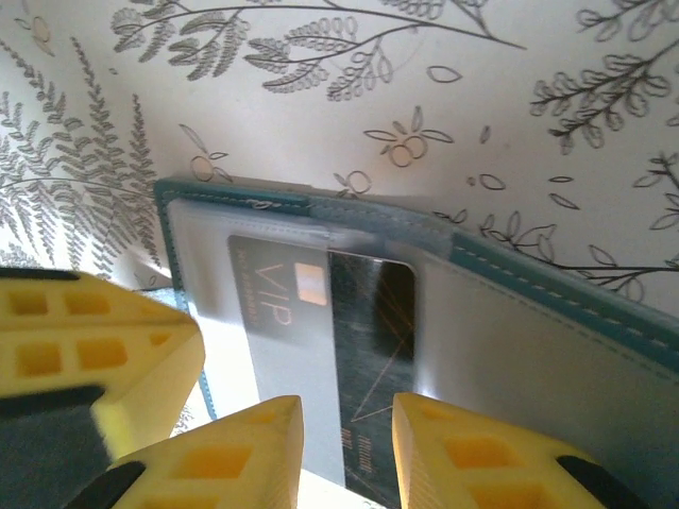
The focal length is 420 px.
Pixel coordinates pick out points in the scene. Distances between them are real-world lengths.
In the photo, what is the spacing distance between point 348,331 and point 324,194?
0.119 ft

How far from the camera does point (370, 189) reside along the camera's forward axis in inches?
3.92

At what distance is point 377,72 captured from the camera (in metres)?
0.087

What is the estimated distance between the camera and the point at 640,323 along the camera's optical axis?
0.076 meters

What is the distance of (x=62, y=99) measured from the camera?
0.143m

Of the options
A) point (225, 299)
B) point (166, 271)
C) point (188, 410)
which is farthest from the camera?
point (188, 410)

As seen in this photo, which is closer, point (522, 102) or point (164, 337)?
point (522, 102)

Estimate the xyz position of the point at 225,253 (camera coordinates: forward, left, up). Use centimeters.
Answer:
(12.7, 3.5, 0.0)

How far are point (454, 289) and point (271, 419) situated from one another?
0.047 m

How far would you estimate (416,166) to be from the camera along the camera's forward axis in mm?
92

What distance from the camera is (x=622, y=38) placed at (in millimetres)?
66

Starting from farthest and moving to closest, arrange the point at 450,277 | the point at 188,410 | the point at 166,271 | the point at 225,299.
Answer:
the point at 188,410, the point at 166,271, the point at 225,299, the point at 450,277

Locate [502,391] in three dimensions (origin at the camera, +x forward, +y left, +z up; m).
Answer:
(0.094, -0.037, -0.031)

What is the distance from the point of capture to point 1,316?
3.69 inches

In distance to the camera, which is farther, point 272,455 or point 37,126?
point 37,126

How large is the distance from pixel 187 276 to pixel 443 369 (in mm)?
91

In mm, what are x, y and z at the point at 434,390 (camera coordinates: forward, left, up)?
(104, -24, -34)

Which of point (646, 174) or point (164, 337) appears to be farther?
point (164, 337)

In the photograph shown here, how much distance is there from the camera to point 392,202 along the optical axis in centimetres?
9.8

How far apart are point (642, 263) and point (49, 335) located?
0.412 feet

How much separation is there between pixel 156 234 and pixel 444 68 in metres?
0.113

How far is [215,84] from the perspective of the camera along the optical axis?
10.9cm

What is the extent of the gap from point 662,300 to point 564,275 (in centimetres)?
1.8
